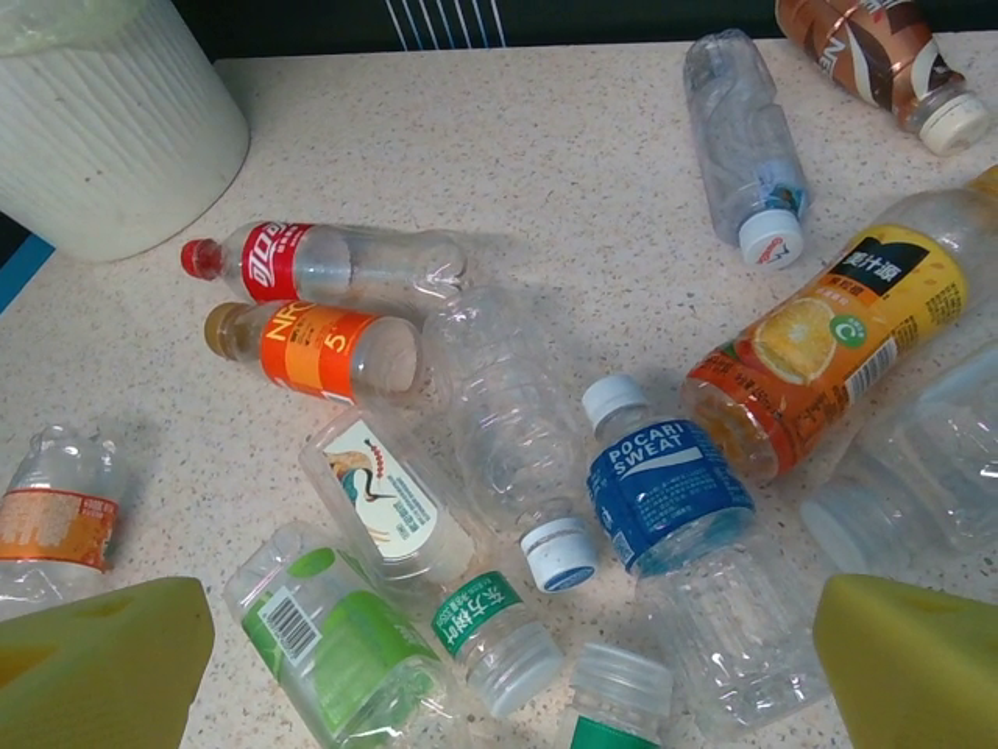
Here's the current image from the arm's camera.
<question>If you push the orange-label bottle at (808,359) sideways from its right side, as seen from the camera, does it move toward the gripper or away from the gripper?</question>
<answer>toward the gripper</answer>
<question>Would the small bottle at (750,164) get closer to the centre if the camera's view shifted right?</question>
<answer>yes</answer>
